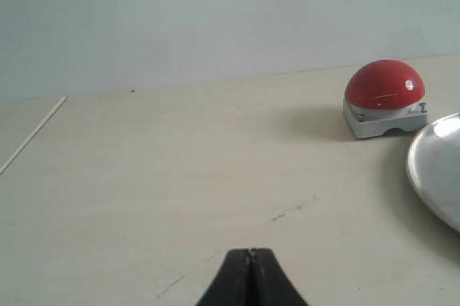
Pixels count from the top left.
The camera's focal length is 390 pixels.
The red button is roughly 3.3 in across.
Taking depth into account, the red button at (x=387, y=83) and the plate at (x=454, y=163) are 4.6 in apart.
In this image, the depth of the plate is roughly 16.1 in.
